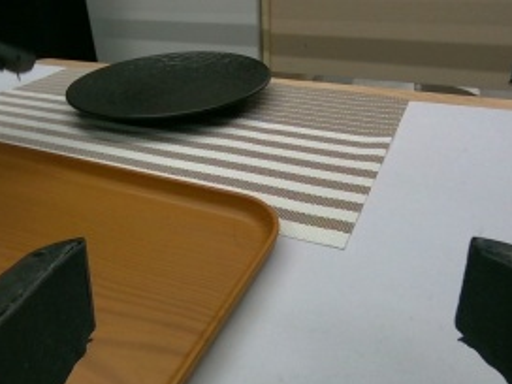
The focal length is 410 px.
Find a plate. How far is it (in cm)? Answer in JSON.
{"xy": [187, 83], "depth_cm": 44.2}
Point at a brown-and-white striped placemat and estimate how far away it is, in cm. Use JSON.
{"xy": [292, 151], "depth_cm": 32.3}
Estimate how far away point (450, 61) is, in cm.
126.1
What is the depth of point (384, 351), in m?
0.17
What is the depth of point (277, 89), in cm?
44.5
